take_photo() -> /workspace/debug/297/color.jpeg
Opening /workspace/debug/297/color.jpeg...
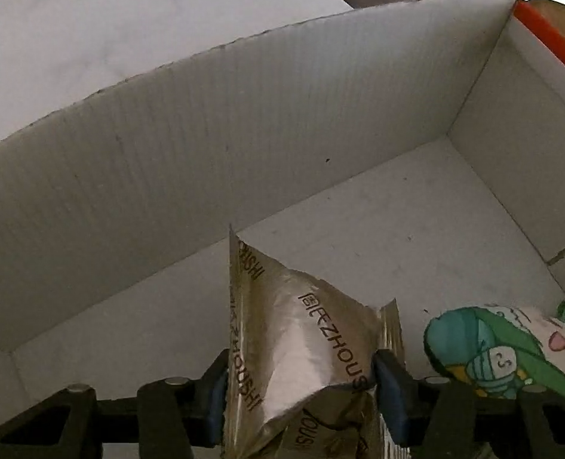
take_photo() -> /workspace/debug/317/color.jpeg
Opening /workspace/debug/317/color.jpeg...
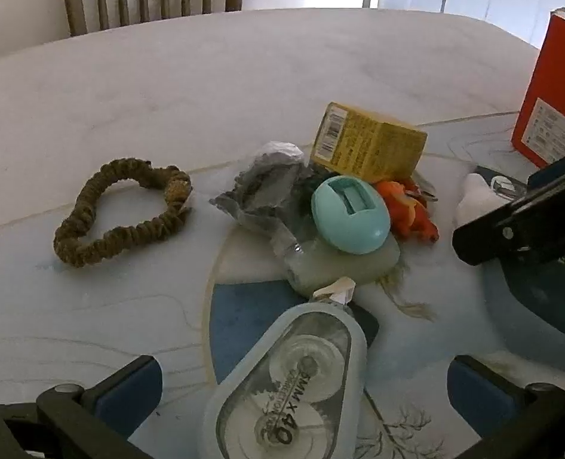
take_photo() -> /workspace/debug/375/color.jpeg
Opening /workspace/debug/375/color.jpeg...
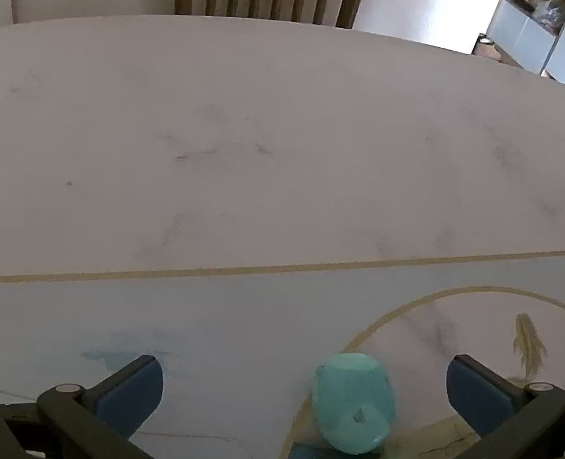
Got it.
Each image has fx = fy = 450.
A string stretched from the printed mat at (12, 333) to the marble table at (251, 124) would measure 19.3 centimetres.
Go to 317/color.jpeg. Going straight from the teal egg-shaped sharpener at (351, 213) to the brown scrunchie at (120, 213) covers 12.1 centimetres.
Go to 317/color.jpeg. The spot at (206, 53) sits 38.7 centimetres from the camera.
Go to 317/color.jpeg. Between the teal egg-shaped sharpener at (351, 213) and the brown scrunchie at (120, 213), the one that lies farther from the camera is the brown scrunchie.
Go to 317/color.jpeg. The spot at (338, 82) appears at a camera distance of 35.5 centimetres.
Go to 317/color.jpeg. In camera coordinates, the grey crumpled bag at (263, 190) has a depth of 20.4 centimetres.
